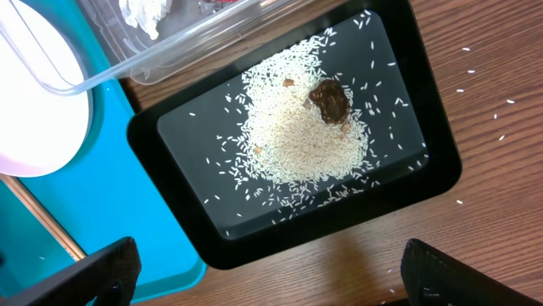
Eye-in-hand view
The surface at (17, 52) is less than 100 mm from camera, true? Write 1 for yes and 0 for no.

0

Depth to the surface at (187, 136), please.

296 mm.

i need the depth for the surface at (128, 106)

283 mm.

